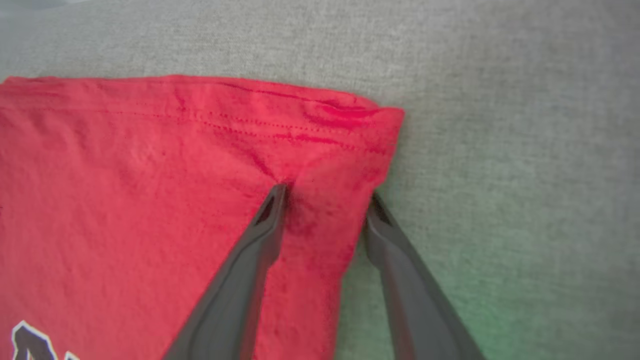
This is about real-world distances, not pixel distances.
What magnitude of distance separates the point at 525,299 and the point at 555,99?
75 millimetres

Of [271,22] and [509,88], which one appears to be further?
[271,22]

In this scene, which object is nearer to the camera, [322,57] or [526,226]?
[526,226]

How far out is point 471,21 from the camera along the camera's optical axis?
9.5cm

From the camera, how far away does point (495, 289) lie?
90mm

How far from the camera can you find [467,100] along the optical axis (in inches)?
3.73

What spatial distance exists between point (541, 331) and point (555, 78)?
9.4cm

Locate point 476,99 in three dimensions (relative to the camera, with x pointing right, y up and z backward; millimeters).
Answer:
(61, 30, -94)

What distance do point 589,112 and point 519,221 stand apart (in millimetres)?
45

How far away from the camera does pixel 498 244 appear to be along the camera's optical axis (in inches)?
3.56

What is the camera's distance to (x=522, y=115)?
89 mm

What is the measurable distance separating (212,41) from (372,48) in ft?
0.273

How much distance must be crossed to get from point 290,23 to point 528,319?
16.1 centimetres

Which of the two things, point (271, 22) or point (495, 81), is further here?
point (271, 22)

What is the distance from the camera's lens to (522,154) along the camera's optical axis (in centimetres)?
8.9

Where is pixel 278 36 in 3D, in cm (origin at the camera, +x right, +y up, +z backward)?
(-2.0, 6.9, -11.8)

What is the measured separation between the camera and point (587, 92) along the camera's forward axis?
82 millimetres

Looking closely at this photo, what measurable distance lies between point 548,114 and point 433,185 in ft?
0.157

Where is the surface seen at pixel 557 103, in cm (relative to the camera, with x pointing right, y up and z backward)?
(8.7, 2.7, -8.5)

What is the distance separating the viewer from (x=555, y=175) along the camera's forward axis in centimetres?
8.5

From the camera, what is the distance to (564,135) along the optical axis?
0.085 meters
